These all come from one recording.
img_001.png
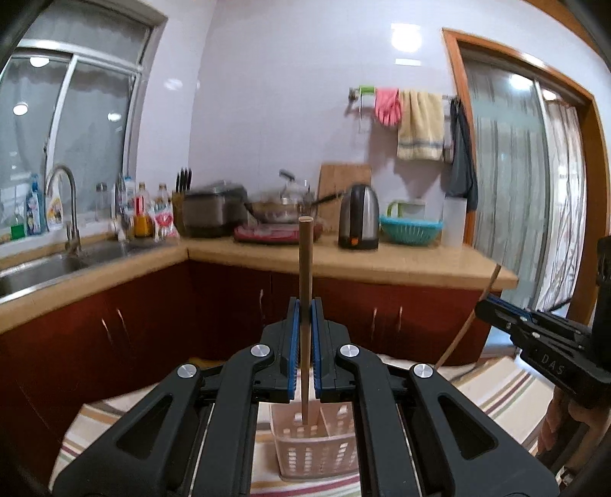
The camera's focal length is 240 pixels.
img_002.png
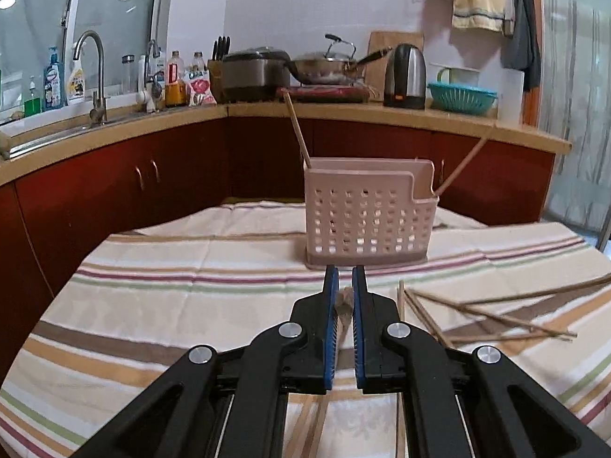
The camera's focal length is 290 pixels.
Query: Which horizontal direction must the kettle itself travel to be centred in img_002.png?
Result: left
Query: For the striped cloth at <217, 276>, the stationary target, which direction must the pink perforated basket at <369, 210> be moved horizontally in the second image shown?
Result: left
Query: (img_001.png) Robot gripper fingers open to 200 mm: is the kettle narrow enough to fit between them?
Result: yes
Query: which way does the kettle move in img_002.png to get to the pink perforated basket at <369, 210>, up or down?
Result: down
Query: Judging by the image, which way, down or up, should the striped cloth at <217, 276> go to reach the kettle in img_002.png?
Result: up
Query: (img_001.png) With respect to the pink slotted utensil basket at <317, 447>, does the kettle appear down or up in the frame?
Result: up
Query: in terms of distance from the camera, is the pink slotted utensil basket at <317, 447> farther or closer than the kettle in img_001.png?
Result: closer
